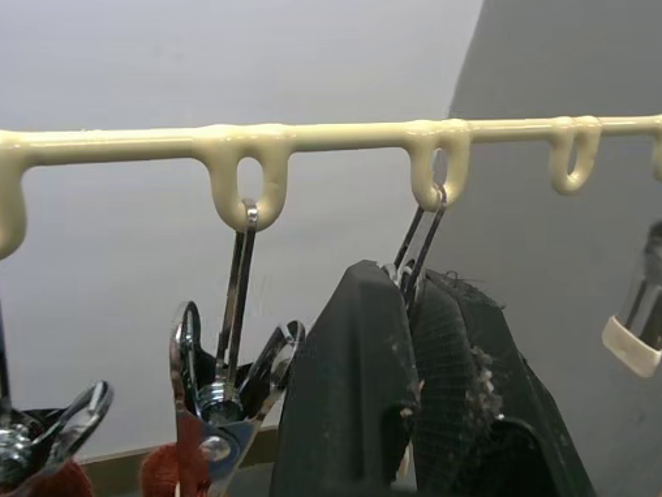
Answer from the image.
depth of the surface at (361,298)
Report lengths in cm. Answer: 7.8
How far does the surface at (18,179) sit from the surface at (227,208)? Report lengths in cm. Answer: 3.8
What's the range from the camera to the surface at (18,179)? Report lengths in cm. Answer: 9.8
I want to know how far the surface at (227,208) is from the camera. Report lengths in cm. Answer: 10.6
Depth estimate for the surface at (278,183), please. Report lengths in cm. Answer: 10.7
